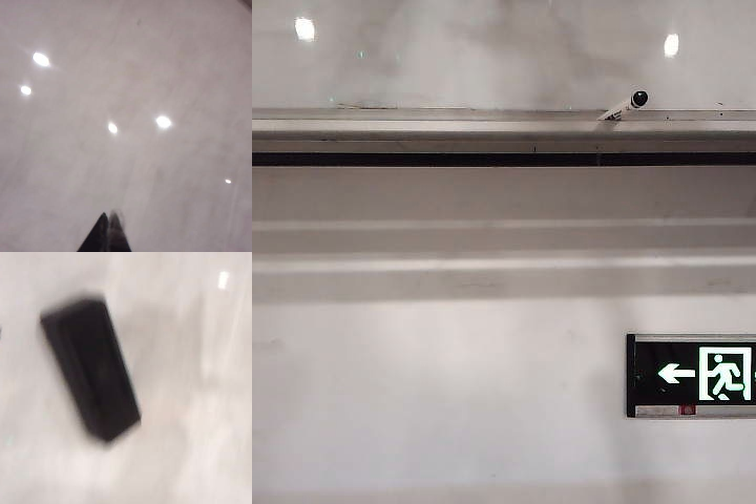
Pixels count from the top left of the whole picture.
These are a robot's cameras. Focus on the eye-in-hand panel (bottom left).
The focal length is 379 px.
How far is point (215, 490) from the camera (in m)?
0.54
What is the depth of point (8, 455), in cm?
32.0
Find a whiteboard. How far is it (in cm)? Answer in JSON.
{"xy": [233, 434], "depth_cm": 52.7}
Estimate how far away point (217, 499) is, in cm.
54.6
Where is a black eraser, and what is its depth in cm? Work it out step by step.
Position in the image: (89, 366)
Endpoints: (68, 303), (123, 433)
Size in pixels = sqrt((123 - 68)^2 + (433 - 303)^2) = 141 px
Actual size: about 12.6 cm
Distance = focal length * actual size / size in pixels = 379 * 12.6 / 141 = 33.9 cm
